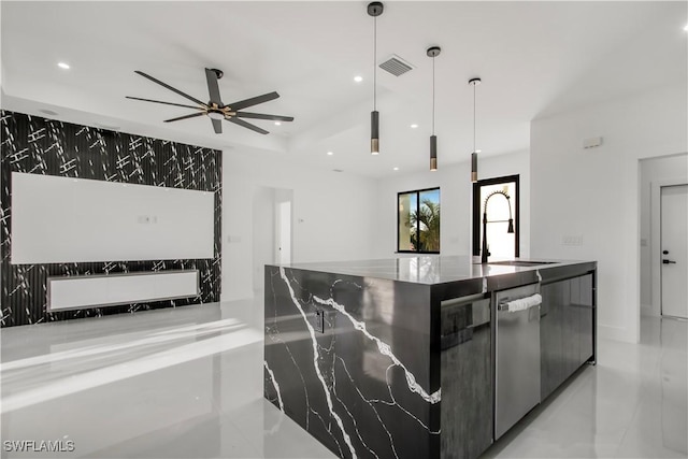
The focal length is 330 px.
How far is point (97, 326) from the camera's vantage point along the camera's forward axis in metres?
4.20

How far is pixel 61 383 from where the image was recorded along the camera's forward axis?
2500 millimetres

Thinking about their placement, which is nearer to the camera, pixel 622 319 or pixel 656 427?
pixel 656 427

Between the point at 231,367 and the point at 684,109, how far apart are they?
5.08 meters

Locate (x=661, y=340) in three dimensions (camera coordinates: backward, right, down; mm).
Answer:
(-3645, 3527, 1229)

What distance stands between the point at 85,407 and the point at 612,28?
4.60 meters

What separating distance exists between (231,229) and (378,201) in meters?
4.11

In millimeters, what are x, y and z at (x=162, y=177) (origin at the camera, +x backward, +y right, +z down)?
(-5297, -2923, -833)

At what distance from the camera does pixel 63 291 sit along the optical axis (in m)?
4.27

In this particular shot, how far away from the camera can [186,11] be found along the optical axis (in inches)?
102

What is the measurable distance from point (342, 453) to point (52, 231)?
487 centimetres

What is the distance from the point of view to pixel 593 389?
7.92ft

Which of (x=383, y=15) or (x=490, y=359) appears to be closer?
(x=490, y=359)

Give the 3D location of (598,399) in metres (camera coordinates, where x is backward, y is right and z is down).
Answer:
(-2.27, 1.75, 1.17)

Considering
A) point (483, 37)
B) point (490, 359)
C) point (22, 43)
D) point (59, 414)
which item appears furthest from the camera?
point (22, 43)

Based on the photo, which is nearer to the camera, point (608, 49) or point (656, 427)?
point (656, 427)

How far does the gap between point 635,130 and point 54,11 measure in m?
5.68

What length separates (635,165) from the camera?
3623 mm

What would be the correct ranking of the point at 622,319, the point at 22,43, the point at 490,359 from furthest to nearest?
1. the point at 622,319
2. the point at 22,43
3. the point at 490,359

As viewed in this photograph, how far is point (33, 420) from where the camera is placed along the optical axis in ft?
6.53

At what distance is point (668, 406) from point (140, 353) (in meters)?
4.23

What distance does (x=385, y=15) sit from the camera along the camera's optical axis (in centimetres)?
232

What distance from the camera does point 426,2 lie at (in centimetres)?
221
